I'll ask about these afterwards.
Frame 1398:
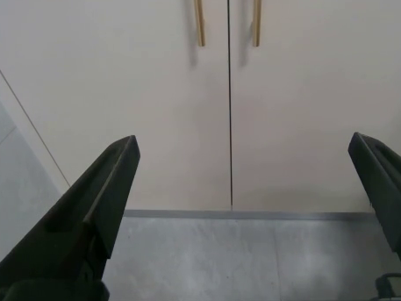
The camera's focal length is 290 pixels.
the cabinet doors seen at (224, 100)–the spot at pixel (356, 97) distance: 24 centimeters
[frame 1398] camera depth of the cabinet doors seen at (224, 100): 52 centimeters
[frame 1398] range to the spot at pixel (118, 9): 43 centimeters
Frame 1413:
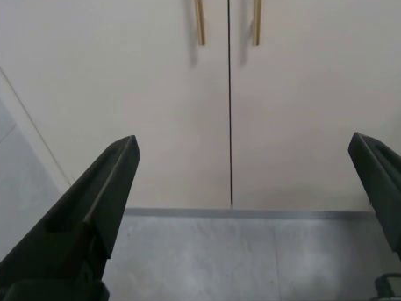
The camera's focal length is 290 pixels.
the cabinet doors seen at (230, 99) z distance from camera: 52 centimeters
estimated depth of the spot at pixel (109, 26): 45 centimeters
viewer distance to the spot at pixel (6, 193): 59 centimeters
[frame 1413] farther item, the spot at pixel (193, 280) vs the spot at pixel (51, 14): the spot at pixel (193, 280)
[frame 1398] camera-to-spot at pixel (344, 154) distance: 58 centimeters
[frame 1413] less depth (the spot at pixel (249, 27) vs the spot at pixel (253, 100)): the spot at pixel (249, 27)
